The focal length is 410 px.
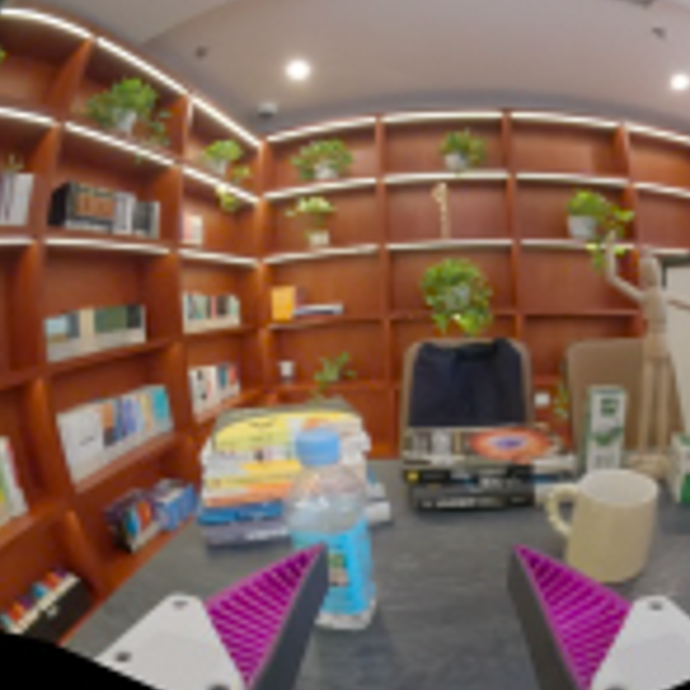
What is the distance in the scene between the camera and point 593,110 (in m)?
1.959

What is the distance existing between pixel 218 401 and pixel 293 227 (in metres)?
1.237

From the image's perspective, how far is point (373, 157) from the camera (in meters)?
2.477

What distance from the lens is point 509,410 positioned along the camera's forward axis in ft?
3.409

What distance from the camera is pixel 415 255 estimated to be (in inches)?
99.53

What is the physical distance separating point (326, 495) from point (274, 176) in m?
2.752

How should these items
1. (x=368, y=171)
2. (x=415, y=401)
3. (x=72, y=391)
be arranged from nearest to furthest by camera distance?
(x=415, y=401) < (x=72, y=391) < (x=368, y=171)

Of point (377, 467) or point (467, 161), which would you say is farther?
point (467, 161)

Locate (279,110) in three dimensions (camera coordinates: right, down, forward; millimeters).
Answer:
(-501, -1568, 2391)

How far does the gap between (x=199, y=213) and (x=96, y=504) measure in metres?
1.691

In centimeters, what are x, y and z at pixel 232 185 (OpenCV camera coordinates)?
(-69.0, -94.1, 222.9)

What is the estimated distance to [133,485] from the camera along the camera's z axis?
6.133 ft

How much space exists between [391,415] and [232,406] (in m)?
1.027

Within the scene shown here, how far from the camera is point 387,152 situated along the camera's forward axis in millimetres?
2452

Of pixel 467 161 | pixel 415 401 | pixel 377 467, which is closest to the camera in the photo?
pixel 377 467

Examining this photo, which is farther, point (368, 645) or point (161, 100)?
point (161, 100)

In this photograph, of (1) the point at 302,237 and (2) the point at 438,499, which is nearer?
(2) the point at 438,499

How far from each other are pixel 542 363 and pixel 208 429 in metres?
2.054

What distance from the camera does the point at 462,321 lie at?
2.256m

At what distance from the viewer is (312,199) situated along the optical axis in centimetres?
249.1

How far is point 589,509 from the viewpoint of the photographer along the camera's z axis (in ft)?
0.921

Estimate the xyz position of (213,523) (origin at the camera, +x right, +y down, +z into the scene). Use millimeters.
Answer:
(-169, 211, 452)

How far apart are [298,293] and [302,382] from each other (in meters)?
0.609
